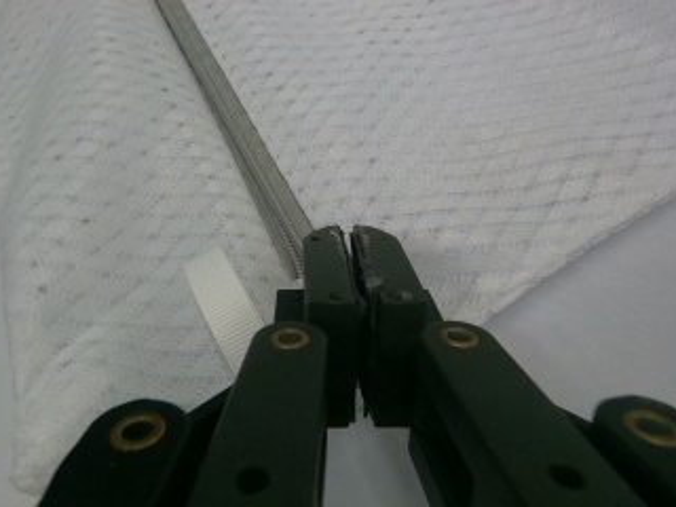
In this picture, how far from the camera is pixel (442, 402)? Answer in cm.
6.3
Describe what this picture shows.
A black gripper with its jaws nearly closed is in front of a white mesh fabric item with a grey zipper and a short white ribbed strap, lying on a pale surface.
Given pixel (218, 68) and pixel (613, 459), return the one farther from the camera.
pixel (218, 68)
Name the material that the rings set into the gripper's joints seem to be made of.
brass-coloured metal
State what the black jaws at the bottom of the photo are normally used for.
gripping and holding objects
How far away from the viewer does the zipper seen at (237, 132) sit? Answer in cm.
13.5
